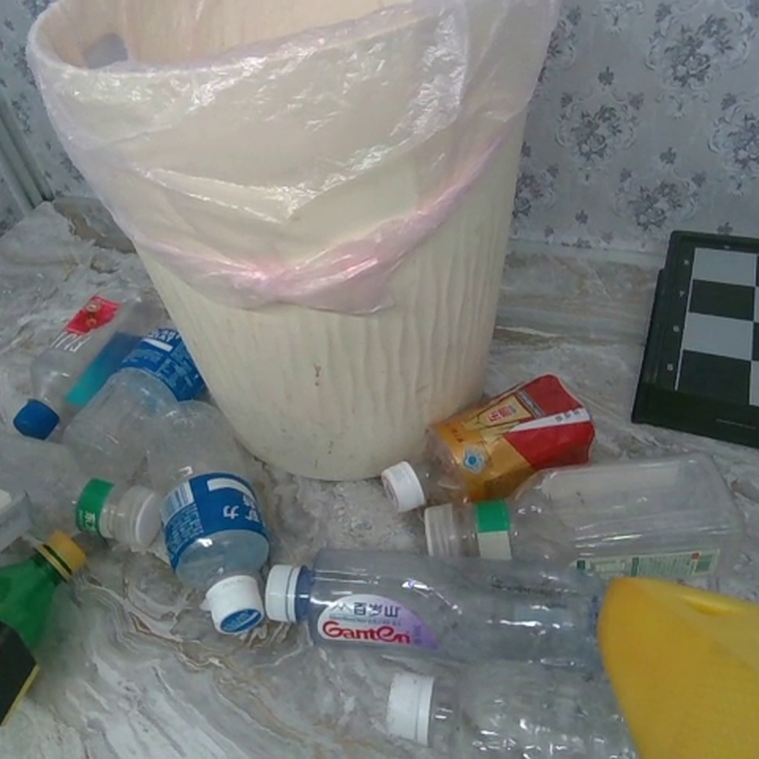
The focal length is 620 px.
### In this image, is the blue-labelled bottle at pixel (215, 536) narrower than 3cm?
no

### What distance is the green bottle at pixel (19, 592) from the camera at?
38.5cm

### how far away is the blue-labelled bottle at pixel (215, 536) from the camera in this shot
36.5cm

